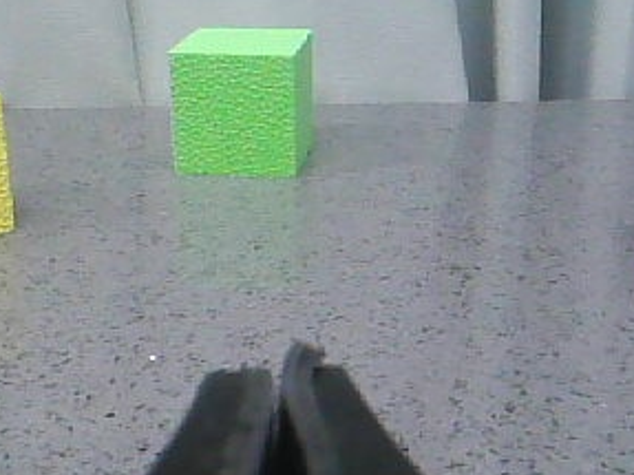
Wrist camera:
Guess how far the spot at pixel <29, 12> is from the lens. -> ~61.1 centimetres.
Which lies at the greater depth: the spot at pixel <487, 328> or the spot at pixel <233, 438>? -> The spot at pixel <487, 328>.
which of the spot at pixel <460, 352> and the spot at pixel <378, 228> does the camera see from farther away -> The spot at pixel <378, 228>.
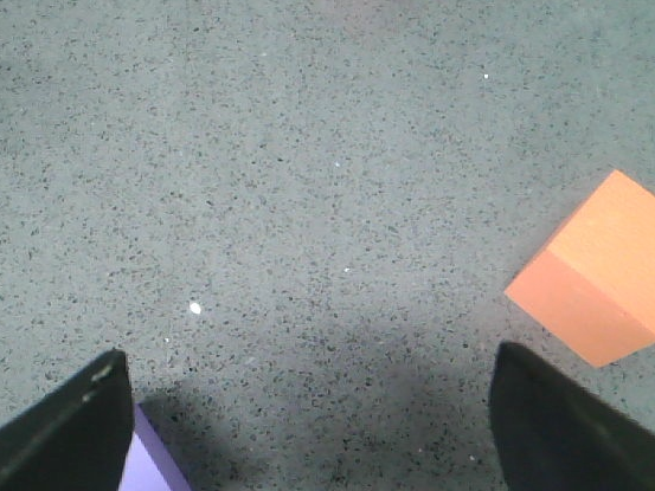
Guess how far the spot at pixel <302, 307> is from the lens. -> ~31.2 centimetres.
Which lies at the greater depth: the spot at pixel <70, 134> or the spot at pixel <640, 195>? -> The spot at pixel <70, 134>.
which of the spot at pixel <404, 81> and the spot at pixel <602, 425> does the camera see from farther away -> The spot at pixel <404, 81>.
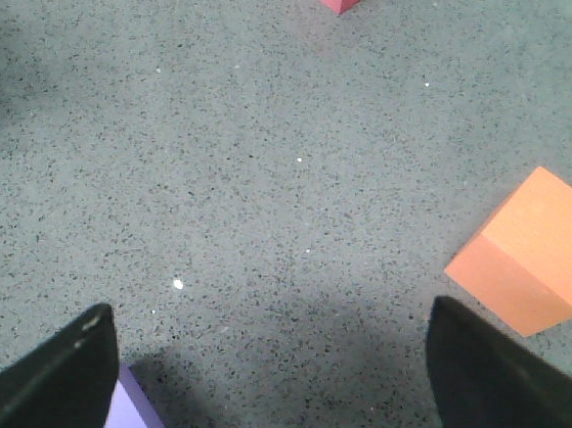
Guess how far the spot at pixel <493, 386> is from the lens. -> ~8.9 centimetres.
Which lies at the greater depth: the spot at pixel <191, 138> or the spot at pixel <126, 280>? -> The spot at pixel <191, 138>.
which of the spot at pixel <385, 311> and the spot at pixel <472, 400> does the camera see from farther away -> The spot at pixel <385, 311>.
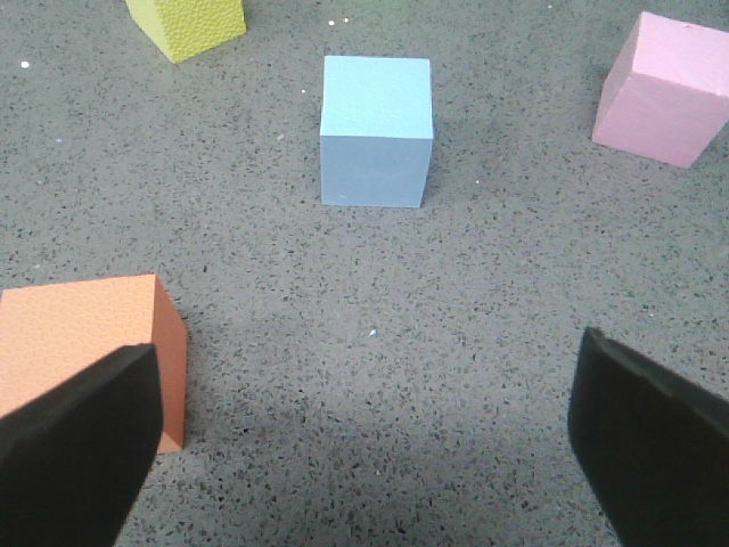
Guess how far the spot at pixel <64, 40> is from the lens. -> ~40.1 centimetres.
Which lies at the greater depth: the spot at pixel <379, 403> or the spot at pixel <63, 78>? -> The spot at pixel <63, 78>.
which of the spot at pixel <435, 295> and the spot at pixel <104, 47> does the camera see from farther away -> The spot at pixel <104, 47>.
